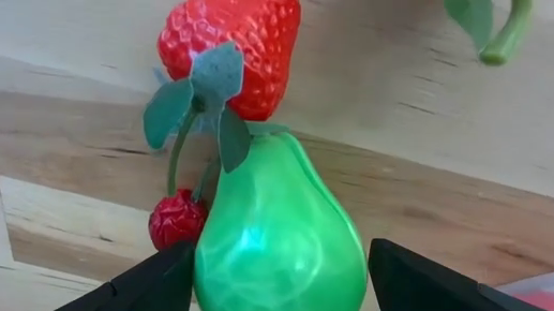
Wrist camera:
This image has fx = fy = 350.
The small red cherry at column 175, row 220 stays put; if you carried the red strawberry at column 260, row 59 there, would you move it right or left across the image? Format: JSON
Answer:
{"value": "left"}
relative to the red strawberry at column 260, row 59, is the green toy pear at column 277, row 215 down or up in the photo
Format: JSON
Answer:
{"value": "down"}
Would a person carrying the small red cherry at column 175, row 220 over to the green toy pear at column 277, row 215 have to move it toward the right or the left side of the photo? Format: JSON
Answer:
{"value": "right"}
